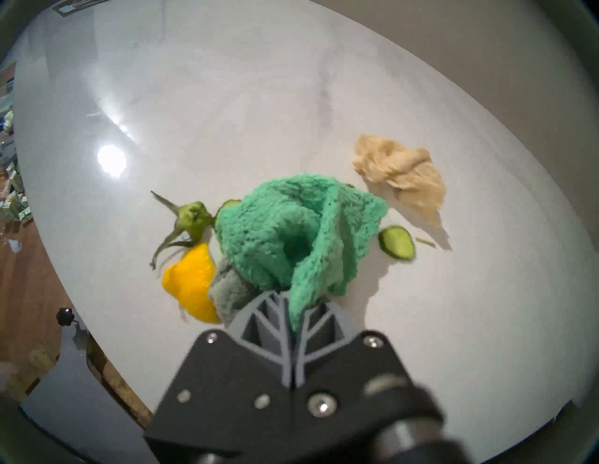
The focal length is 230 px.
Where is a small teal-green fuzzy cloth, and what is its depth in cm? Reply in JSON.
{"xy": [300, 232], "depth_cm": 10.3}
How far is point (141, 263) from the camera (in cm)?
10.9
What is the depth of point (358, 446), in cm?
3.8
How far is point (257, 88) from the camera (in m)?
0.222
